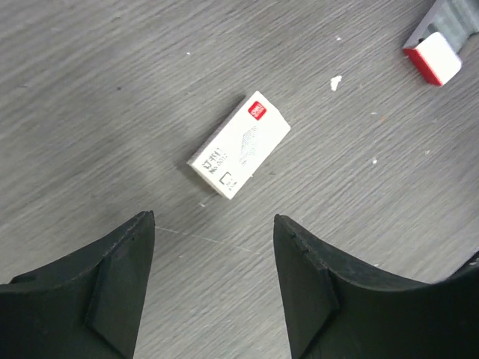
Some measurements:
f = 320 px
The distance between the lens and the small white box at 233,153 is 0.173 m.
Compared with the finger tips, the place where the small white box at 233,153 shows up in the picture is higher.
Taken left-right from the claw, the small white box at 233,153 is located 0.010 m right.
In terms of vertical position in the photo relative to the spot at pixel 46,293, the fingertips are further up.
